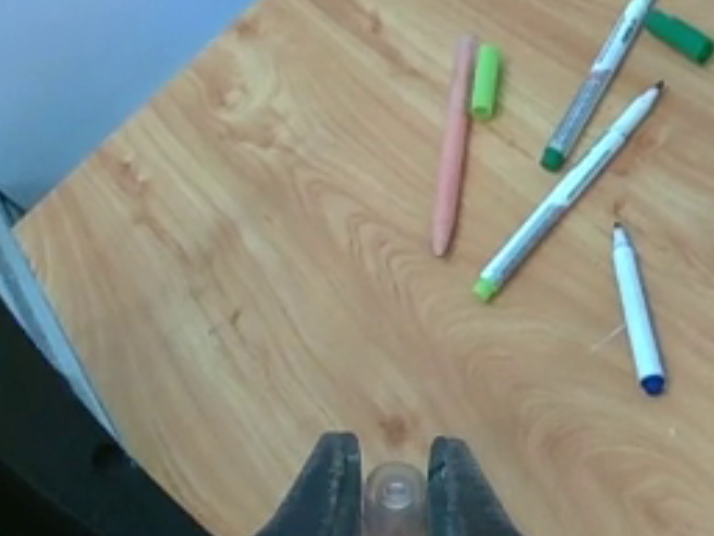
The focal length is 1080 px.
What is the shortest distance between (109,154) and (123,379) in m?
0.186

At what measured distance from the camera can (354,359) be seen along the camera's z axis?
1.697ft

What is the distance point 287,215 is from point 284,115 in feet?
0.258

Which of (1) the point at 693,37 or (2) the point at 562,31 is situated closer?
(1) the point at 693,37

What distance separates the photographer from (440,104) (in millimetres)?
583

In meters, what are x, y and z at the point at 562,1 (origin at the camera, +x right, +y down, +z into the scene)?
(0.110, -0.141, 0.576)

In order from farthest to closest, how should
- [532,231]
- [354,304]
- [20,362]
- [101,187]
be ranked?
[101,187] → [354,304] → [532,231] → [20,362]

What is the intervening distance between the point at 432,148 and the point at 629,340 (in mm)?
170

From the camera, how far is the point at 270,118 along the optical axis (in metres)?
0.650

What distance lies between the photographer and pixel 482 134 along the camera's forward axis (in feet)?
1.815

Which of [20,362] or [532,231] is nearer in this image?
[20,362]

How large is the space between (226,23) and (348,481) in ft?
2.308

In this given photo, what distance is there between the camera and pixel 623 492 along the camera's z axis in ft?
1.343

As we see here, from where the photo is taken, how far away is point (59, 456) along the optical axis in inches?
7.20

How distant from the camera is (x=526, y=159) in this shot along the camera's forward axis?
0.528 metres

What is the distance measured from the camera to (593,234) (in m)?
0.484

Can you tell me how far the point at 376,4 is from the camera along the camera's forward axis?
66.0cm

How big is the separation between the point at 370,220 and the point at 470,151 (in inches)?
2.45

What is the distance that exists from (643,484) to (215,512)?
0.677ft

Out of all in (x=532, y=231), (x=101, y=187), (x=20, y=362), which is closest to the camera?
(x=20, y=362)

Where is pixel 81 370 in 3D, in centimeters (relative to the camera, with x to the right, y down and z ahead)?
(-15.4, 5.8, 61.2)

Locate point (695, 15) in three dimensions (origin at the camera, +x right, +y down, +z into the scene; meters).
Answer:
(0.165, -0.123, 0.523)

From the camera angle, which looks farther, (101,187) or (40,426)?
(101,187)
